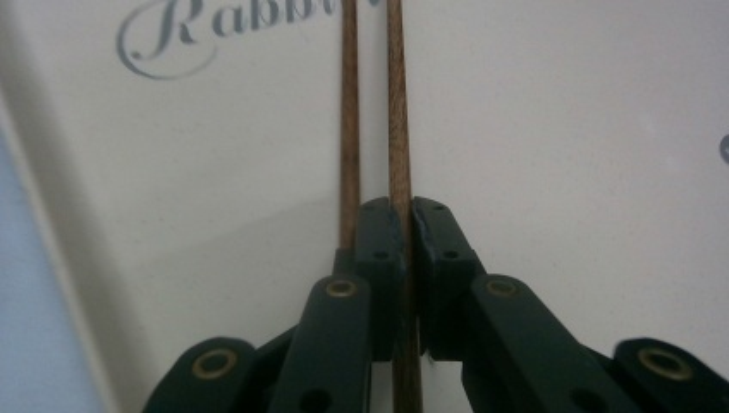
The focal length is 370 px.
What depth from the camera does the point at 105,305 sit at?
9.3cm

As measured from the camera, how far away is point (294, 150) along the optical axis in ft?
0.390

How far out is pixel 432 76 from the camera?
0.473 ft

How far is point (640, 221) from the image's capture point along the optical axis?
0.149 meters

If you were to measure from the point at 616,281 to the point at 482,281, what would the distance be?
0.317ft

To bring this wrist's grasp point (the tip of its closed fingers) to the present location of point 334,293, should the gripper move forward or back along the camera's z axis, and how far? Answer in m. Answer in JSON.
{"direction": "back", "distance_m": 0.047}

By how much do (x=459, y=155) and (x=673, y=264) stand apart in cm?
9.7

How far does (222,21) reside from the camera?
128 mm

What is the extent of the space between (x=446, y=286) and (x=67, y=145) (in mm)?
107

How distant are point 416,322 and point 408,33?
0.114 metres

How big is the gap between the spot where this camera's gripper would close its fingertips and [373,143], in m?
0.031

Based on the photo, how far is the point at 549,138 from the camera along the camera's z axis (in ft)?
0.492

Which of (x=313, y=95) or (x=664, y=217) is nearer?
(x=313, y=95)

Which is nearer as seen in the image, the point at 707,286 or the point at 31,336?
the point at 31,336

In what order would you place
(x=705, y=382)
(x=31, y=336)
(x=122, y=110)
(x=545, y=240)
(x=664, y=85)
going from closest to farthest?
1. (x=705, y=382)
2. (x=31, y=336)
3. (x=122, y=110)
4. (x=545, y=240)
5. (x=664, y=85)

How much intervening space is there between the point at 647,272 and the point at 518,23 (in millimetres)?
118

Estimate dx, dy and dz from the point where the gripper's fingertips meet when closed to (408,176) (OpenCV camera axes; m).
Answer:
(0.004, -0.017, 0.006)

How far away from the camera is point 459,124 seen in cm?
14.0

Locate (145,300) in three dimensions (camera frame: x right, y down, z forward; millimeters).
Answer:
(-56, 24, 95)

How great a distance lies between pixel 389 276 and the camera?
7.1 centimetres

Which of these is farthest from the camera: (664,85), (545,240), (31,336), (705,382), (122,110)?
(664,85)

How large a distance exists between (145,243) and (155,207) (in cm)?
1.0

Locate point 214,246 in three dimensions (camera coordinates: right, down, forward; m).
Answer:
(-0.042, 0.011, 0.103)

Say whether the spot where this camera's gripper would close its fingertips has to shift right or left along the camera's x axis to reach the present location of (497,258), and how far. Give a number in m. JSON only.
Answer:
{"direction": "right", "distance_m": 0.035}

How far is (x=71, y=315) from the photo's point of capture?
0.091 m

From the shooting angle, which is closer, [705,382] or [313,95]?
[705,382]

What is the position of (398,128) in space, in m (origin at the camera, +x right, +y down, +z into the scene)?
(0.012, -0.027, 0.130)
